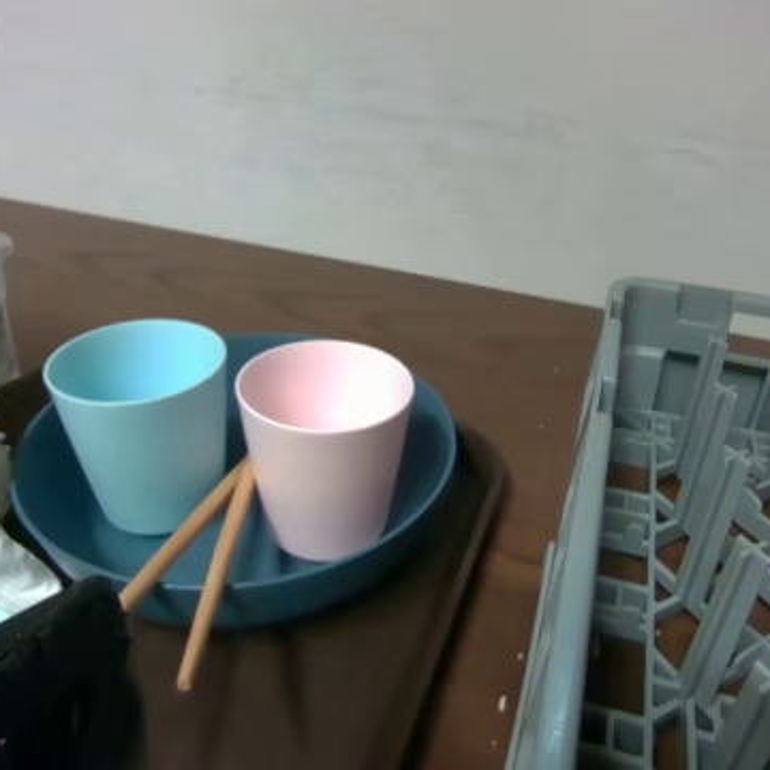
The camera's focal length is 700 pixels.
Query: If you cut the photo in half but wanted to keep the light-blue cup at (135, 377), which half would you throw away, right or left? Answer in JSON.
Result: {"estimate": "right"}
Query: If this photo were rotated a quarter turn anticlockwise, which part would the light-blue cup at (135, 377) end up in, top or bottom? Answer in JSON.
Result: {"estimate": "bottom"}
